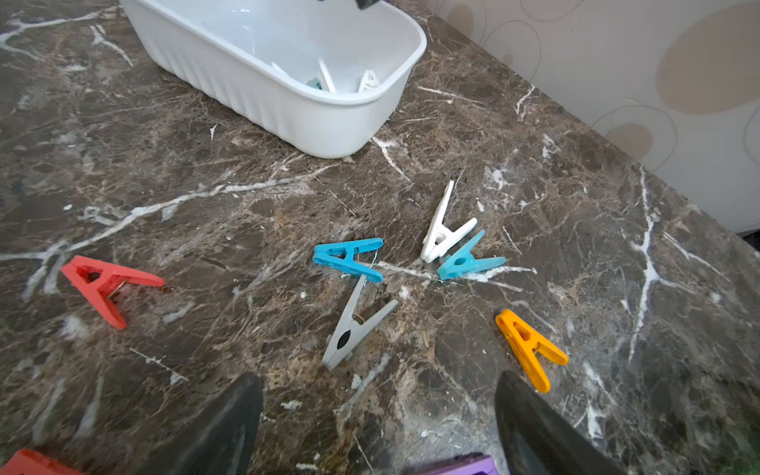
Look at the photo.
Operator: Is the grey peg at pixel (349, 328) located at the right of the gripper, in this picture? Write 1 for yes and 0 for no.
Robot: 0
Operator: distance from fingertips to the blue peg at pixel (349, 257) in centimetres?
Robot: 9.5
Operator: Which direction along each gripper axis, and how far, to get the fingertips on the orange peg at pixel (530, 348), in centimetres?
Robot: right: 10.1, down: 5.3, forward: 6.2
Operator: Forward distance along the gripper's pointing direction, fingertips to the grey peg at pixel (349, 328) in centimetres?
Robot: 5.3
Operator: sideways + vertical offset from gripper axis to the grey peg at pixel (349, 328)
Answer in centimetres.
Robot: left: 1.6, down: 2.7
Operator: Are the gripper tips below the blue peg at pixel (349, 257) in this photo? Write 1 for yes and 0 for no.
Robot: 1
